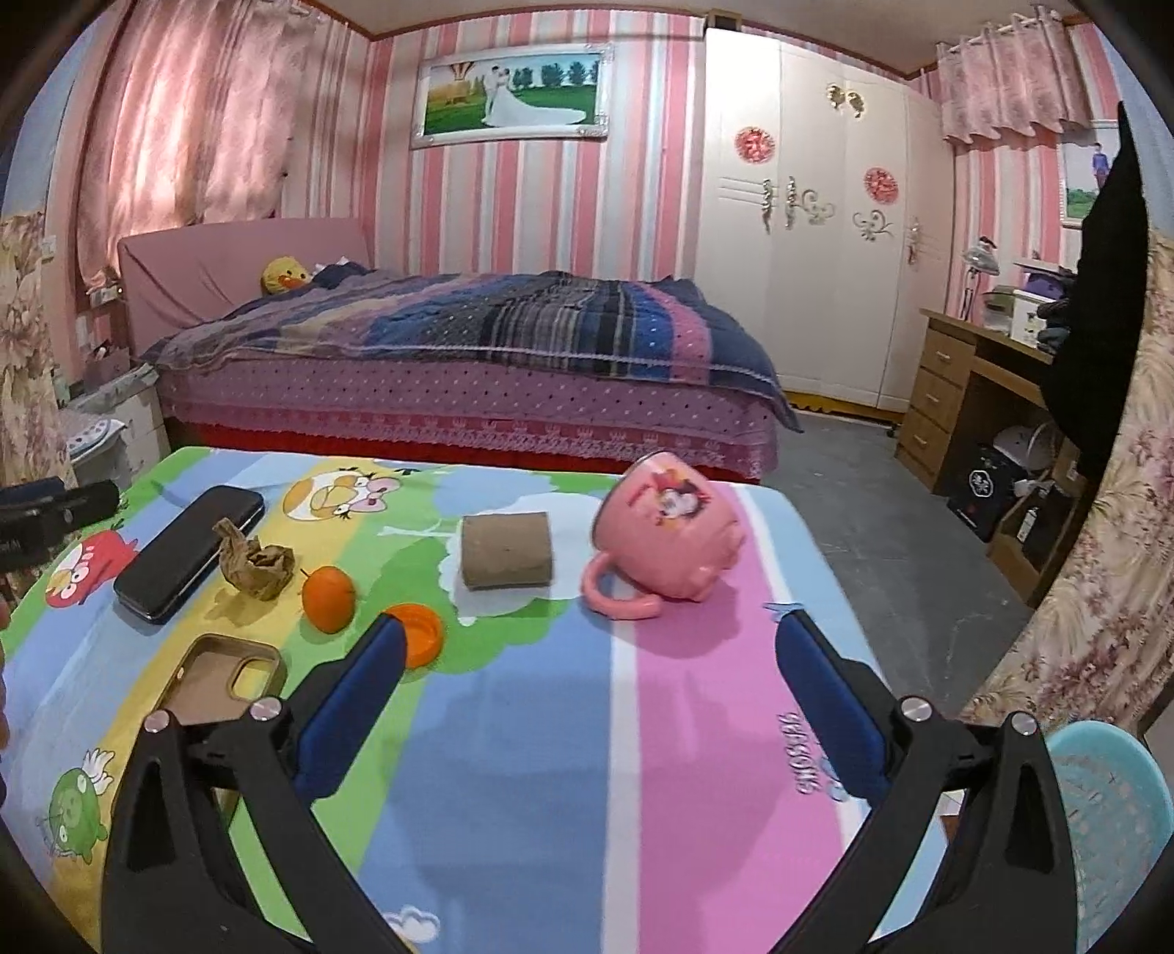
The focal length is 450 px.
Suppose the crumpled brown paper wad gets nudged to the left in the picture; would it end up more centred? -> no
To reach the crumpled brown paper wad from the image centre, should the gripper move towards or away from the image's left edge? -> towards
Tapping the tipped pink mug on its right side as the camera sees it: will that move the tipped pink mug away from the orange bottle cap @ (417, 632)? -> no
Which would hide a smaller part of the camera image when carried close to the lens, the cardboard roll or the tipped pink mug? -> the cardboard roll
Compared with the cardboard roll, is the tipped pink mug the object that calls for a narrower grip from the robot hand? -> no
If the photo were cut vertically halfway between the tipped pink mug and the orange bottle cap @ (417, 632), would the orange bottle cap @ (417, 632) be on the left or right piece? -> left
